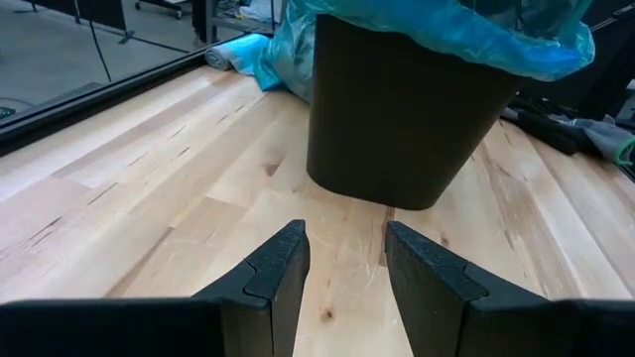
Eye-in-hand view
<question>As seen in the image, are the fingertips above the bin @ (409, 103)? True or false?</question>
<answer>false</answer>
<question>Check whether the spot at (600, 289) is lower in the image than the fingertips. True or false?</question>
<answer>true</answer>
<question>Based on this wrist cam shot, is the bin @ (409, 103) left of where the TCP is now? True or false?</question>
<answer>false</answer>
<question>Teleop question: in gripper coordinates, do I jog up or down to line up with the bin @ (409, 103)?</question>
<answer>up</answer>
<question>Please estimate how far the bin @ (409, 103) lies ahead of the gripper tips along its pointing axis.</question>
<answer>16.7 centimetres</answer>
